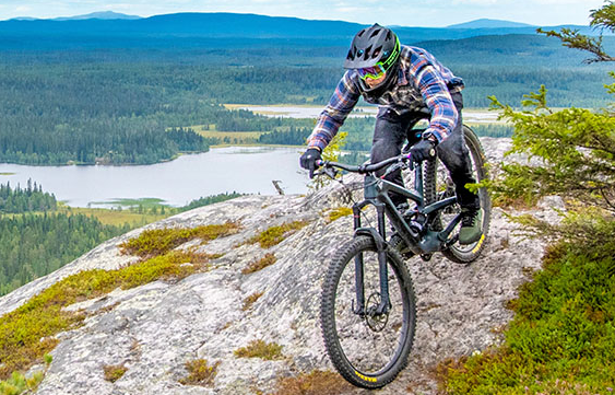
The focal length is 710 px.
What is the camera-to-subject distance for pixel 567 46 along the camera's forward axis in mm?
16936

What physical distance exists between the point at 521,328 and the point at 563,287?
3.22 ft

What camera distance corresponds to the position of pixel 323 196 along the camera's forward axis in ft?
61.0

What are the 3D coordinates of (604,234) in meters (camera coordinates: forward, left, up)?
(9.57, -4.03, -0.51)

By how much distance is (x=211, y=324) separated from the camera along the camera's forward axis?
12512mm

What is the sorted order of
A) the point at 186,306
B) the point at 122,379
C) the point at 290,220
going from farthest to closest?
the point at 290,220, the point at 186,306, the point at 122,379

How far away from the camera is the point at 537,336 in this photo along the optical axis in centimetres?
917

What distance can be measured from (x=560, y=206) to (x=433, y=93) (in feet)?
19.7

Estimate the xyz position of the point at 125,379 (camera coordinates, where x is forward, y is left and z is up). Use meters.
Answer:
(10.89, 2.84, -2.82)

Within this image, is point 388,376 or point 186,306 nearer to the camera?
point 388,376

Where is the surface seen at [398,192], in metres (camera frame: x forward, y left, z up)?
(9.02, -1.16, 0.07)

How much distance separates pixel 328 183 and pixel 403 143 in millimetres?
11916

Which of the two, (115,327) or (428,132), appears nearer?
(428,132)

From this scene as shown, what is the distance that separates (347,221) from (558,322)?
5.54 metres

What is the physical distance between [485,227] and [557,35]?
5.88 meters

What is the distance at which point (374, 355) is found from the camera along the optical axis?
32.3 feet

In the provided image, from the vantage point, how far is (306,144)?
32.6 feet

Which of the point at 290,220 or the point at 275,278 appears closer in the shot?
the point at 275,278

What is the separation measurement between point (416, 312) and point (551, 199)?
17.9 ft

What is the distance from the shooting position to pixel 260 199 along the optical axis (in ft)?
75.1

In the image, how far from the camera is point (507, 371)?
8.80 metres

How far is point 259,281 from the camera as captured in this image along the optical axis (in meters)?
13.9

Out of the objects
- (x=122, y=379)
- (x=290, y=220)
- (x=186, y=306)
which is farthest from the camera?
(x=290, y=220)
